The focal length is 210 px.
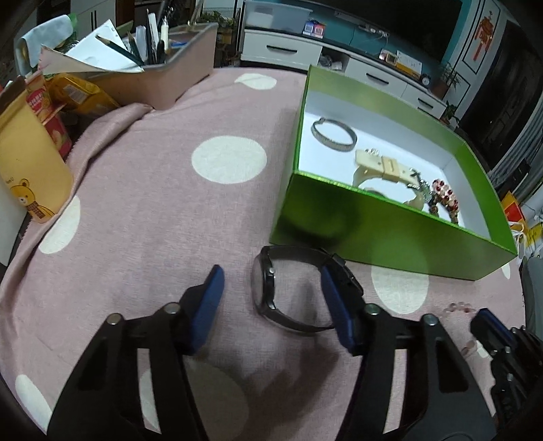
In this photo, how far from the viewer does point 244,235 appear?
0.150m

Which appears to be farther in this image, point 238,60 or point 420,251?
point 238,60

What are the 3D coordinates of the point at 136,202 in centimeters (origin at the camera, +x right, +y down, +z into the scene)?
(-11.2, -1.1, 14.8)

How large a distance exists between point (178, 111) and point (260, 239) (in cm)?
20.1

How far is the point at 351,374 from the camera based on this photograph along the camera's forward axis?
0.104 meters

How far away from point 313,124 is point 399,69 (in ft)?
6.699

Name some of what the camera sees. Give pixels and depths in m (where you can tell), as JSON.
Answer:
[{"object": "yellow bear pouch", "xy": [27, 163]}, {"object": "green box", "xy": [390, 234], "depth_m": 0.111}, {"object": "bangle", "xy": [334, 134]}, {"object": "cream watch", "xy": [380, 168], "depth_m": 0.131}, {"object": "black watch", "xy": [272, 292], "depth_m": 0.104}]

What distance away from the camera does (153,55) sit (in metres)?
0.182

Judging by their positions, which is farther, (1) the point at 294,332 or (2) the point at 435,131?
(2) the point at 435,131

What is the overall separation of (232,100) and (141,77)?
0.131 metres

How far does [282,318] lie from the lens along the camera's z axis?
106mm

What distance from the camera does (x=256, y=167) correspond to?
189 millimetres

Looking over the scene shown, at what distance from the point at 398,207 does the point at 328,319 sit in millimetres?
86

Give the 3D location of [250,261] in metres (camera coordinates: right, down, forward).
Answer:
(-0.014, 0.032, 0.141)

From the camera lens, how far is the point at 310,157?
0.206 m

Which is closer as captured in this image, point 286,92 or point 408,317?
point 408,317

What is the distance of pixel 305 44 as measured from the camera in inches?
45.92

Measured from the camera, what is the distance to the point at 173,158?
17.9cm
